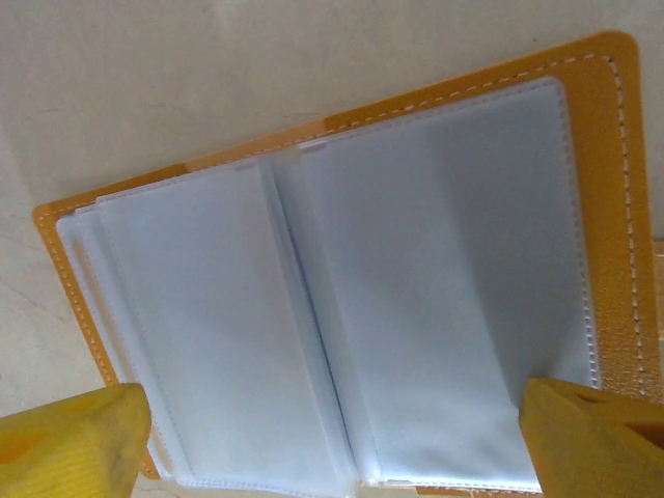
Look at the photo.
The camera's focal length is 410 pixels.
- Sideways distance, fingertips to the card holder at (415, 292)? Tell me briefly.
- Just about 0.8 inches right.
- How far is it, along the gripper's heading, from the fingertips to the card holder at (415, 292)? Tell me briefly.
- Around 0.5 inches forward.
